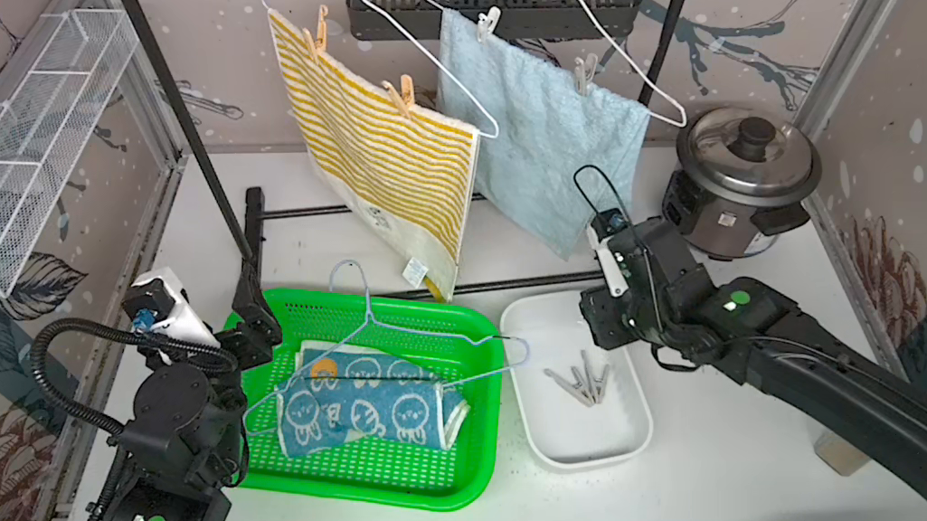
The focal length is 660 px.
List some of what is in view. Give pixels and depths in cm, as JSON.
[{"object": "yellow striped towel", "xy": [407, 169], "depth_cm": 85.7}, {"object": "teal patterned towel", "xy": [336, 395], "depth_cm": 88.0}, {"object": "white clothespin right blue towel", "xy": [582, 71], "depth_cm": 76.3}, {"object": "beige clothespin lower yellow towel", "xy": [404, 98], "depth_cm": 75.0}, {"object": "silver rice cooker", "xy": [742, 178], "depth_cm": 94.5}, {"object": "green plastic basket", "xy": [458, 332], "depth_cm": 91.3}]
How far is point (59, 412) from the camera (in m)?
0.94
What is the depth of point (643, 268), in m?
0.62
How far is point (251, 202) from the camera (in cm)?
113.9
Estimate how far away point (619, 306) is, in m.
0.72
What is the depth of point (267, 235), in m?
1.12
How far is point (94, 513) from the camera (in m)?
0.54
